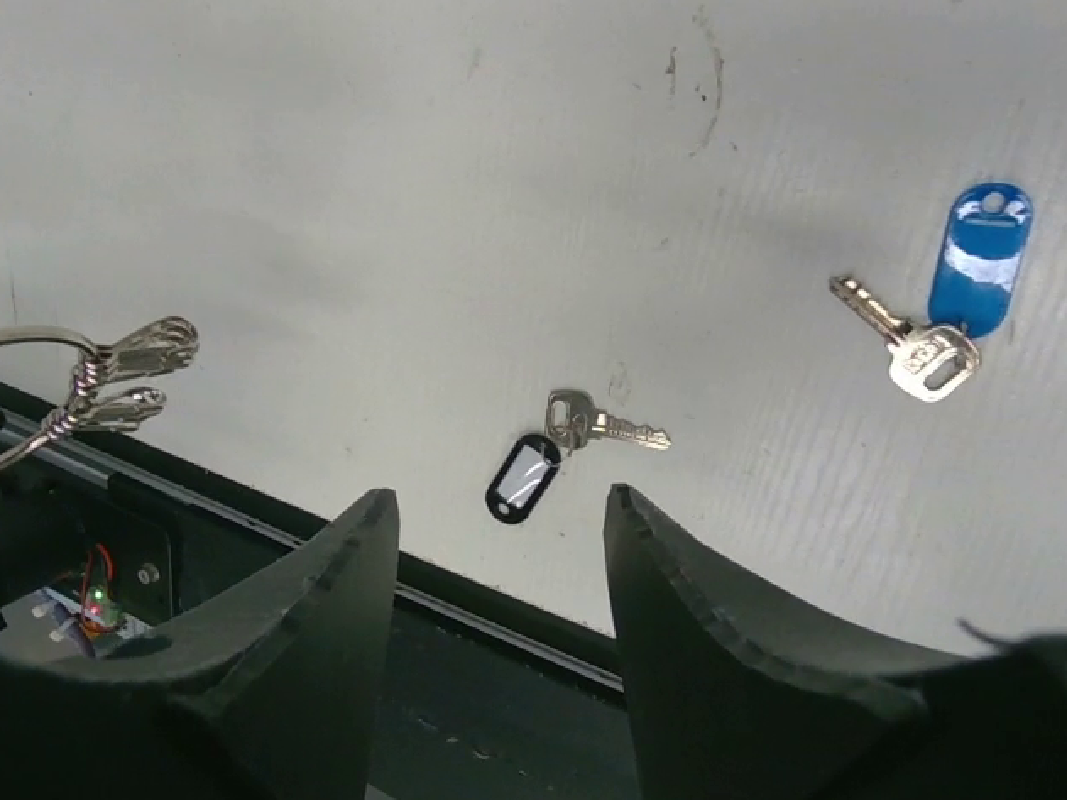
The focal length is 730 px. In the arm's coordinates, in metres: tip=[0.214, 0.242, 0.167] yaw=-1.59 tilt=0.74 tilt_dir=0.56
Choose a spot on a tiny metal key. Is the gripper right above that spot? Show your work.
Tiny metal key: at (930, 350)
Going straight down, the gripper lands at: (679, 361)
Error right in the picture ≈ 0.084 m
Error up in the picture ≈ 0.012 m
Picture right, in the arm's axes = (cos(yaw), sin(yaw)) = (cos(-1.59), sin(-1.59)) = (-0.019, -1.000)
Picture up, in the arm's axes = (-sin(yaw), cos(yaw)) = (1.000, -0.019)
Move = error right · picture right + error up · picture up = 0.084 · (-0.019, -1.000) + 0.012 · (1.000, -0.019) = (0.010, -0.084) m
New position = tip + move = (0.214, 0.242) + (0.010, -0.084) = (0.224, 0.158) m
Length of the move = √(0.010² + (-0.084)²) = 0.085 m
Lined up (within 0.02 m)? 0.085 ≥ 0.02, so no
